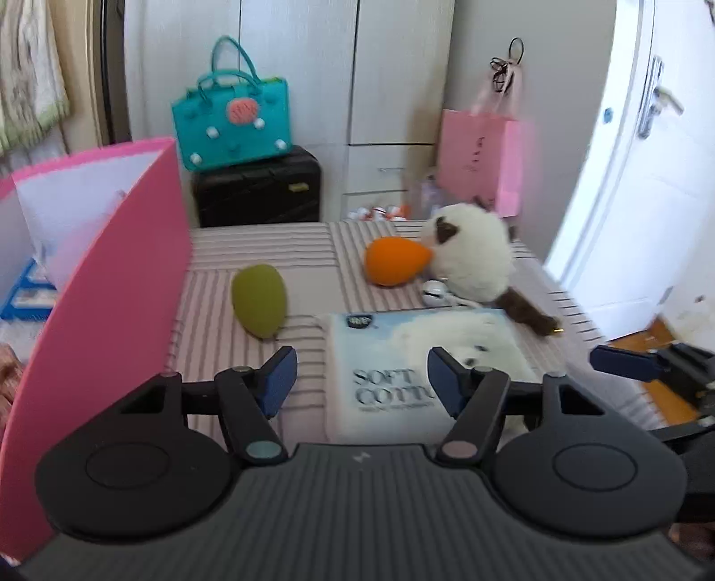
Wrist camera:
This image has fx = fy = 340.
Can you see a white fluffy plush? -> yep
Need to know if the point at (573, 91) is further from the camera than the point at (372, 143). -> nope
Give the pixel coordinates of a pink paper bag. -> (483, 157)
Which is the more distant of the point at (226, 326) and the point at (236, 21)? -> the point at (236, 21)
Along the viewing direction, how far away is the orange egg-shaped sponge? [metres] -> 0.250 meters
